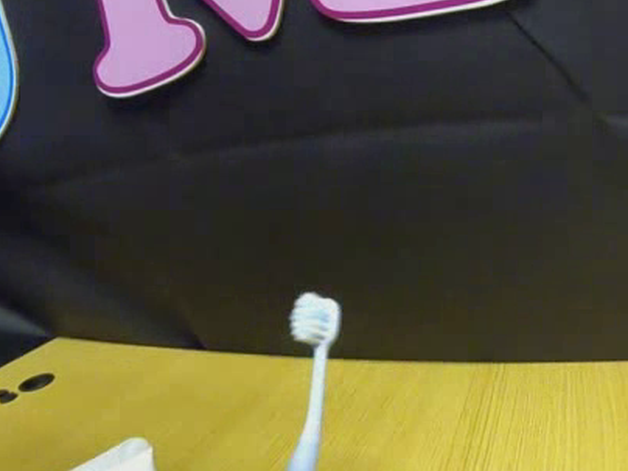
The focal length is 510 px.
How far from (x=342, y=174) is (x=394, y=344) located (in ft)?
0.611

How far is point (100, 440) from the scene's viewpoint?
1.316 ft

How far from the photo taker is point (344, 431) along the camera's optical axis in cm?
35.7

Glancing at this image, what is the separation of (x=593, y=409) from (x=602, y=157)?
19.7 centimetres

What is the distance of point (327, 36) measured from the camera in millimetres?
330

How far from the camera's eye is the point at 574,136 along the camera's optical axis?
0.299 metres

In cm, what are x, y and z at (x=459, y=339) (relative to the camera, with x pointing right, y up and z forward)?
(12.9, -10.0, 41.6)

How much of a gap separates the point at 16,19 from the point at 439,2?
1.352 ft

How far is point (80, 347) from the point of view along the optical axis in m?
0.684

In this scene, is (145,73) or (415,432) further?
(145,73)

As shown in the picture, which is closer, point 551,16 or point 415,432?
point 551,16

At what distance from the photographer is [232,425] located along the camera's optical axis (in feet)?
1.306

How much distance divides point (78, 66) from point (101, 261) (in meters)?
0.261

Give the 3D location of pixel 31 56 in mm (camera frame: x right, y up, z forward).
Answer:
(-280, 217, 423)

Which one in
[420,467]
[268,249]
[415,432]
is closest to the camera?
[420,467]

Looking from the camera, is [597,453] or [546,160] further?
[546,160]

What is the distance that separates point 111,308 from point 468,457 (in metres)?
0.483

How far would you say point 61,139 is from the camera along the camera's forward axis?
0.464m

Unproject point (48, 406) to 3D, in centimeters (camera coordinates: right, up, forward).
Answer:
(-30.9, -22.2, 49.2)

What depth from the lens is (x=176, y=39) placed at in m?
0.366

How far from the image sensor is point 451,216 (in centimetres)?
36.4

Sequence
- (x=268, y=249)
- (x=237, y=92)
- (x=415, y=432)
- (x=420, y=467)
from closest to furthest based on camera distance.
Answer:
(x=420, y=467), (x=415, y=432), (x=237, y=92), (x=268, y=249)

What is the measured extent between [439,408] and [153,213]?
1.093 ft
